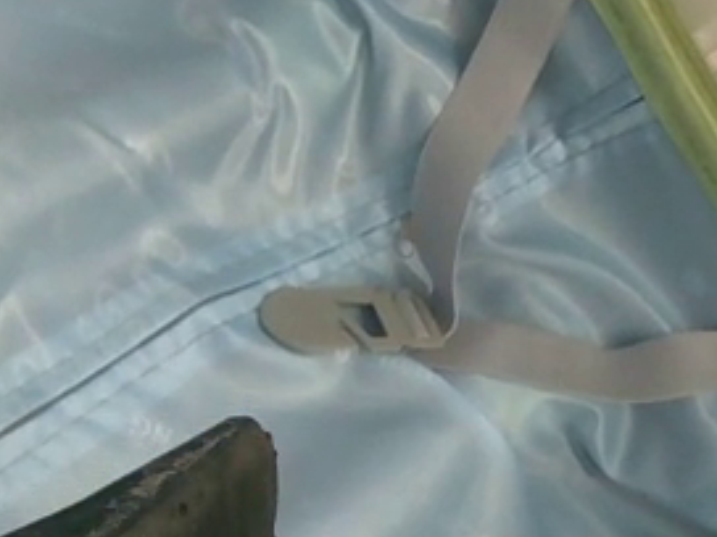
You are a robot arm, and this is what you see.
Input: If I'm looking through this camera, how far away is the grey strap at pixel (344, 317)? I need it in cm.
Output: 38.7cm.
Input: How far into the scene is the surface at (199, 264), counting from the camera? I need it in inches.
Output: 14.7in.
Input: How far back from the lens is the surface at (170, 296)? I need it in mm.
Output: 365mm.
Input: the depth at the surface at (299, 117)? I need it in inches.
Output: 15.5in.
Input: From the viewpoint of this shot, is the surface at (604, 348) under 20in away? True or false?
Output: True.
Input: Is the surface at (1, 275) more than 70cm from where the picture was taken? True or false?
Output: False.
